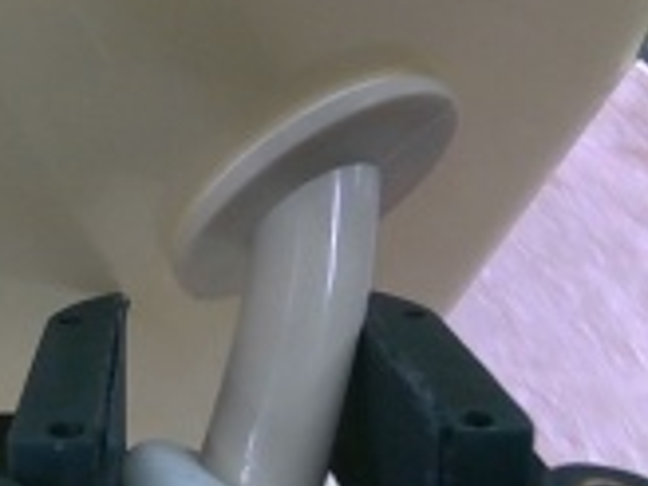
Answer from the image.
how far away is the spot at (x=302, y=448) from the camera in this shot
[inches] Answer: 3.6
Give me the direct distance from the spot at (x=314, y=270) to the spot at (x=329, y=167). [inches] Answer: 0.5
Which is at less depth: the spot at (x=314, y=270) or the spot at (x=527, y=262)? Answer: spot at (x=314, y=270)
Figure out whether the spot at (x=610, y=401) or the spot at (x=329, y=167) is nearer the camera. Answer: spot at (x=329, y=167)
